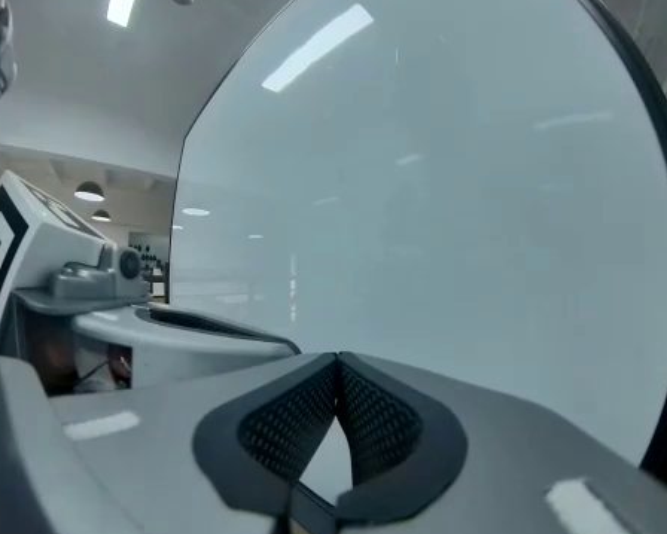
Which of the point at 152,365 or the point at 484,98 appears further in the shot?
the point at 484,98

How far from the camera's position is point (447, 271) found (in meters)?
0.15

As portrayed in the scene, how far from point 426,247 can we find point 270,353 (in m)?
0.13

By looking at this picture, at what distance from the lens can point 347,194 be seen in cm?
21.1

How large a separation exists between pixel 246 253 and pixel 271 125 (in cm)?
21.0

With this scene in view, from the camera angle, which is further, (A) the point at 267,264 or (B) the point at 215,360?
(A) the point at 267,264

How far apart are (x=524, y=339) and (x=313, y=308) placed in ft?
0.63

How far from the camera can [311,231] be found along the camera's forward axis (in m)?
0.24

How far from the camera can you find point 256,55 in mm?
386

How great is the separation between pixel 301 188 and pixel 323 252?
87 millimetres

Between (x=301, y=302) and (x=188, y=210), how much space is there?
0.63 metres

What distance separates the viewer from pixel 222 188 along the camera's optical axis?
0.44 m

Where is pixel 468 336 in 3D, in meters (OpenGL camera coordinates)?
(0.093, -0.050, -0.141)

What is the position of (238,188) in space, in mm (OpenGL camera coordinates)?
(-173, 141, -377)

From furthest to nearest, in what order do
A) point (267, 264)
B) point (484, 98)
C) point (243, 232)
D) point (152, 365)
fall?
point (243, 232)
point (267, 264)
point (484, 98)
point (152, 365)

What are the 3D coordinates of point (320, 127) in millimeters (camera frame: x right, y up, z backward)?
(-16, 164, -235)

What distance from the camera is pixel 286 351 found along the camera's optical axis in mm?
109

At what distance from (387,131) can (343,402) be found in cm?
20.7

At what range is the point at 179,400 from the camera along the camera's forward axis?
58mm

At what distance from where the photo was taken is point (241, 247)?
36.1 centimetres

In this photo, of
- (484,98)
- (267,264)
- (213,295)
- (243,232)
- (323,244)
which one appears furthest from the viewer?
(213,295)

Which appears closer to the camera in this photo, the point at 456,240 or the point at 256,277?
the point at 456,240

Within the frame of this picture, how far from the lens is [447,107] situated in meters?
0.14
